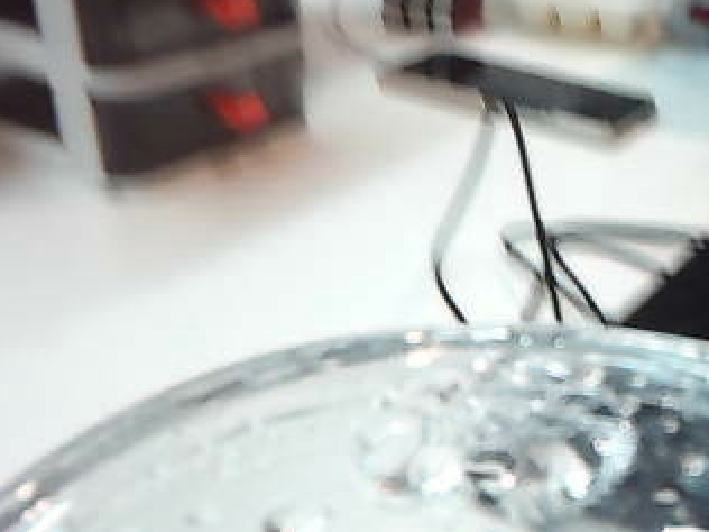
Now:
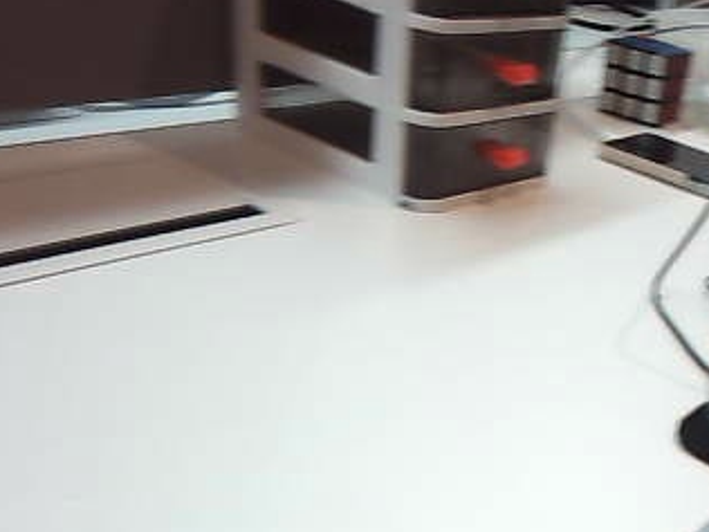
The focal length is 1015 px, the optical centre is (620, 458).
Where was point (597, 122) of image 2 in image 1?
[377, 41]
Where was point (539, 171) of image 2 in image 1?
[294, 113]
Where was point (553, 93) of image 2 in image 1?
[296, 17]
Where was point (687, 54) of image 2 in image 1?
out of view
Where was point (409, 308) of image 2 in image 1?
[100, 340]
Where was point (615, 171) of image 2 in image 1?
[397, 100]
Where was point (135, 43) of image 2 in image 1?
out of view
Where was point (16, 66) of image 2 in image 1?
out of view
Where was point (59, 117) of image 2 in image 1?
out of view
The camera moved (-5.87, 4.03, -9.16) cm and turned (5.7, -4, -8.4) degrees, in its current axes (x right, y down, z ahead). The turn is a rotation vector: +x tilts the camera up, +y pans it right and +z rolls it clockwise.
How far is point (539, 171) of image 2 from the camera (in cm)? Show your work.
In image 1: (294, 113)
Lens distortion: small
With the camera's turn undone = (294, 113) rotated by (-5.7, 4, 8.4) degrees = (423, 191)
Parallax in x = 423 − 539 = -116 px
Pixels from centre = 423 − 620 = -197 px
Depth = (focal length × move right − pixels from centre × move ahead) ÷ parallax = (1015 × (-5.87) − (-197) × (-9.16)) ÷ (-116) = (-5958.05 − 1804.52) ÷ (-116) = -7762.57 ÷ (-116) = 66.9 cm
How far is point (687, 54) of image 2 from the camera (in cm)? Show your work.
In image 1: out of view, so can't triangulate
Depth ≈ 85.2 cm
